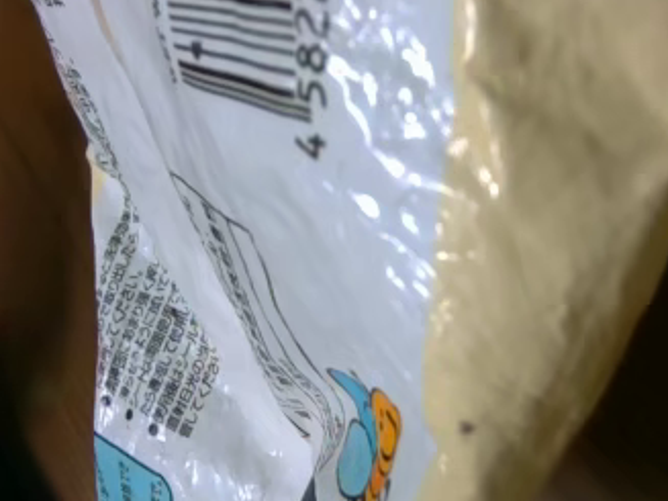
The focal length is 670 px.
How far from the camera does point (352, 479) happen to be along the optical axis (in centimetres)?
7.6

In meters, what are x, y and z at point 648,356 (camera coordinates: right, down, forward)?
(0.099, 0.033, 0.200)

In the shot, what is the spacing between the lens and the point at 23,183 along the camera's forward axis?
15.96 inches

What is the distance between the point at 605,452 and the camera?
0.20 m

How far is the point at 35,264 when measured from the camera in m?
0.39

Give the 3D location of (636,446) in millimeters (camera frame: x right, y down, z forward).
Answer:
(95, 61, 198)

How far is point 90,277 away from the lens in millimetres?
355

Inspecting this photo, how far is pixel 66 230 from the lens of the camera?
37.4 cm

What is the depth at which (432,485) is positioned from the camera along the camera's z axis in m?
0.06

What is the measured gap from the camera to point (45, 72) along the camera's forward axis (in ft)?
1.33

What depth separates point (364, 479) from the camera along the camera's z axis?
0.07 meters
